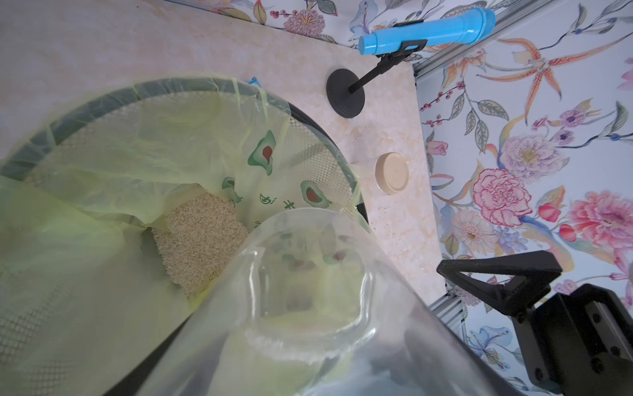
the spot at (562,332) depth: 16cm
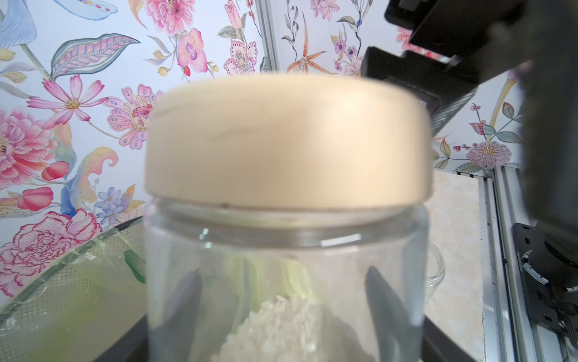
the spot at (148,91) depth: 47cm
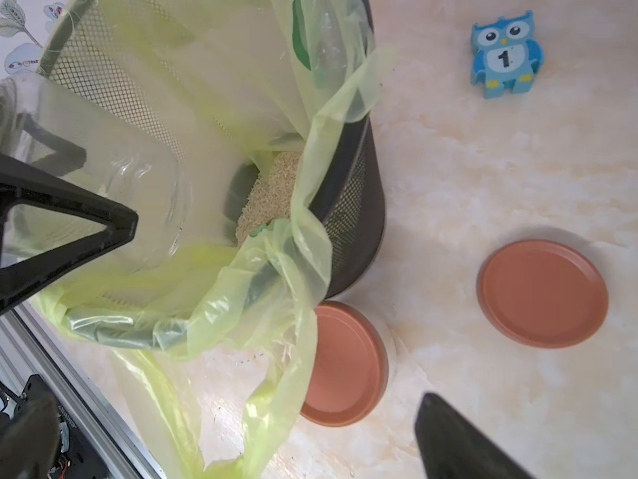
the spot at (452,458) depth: 9cm
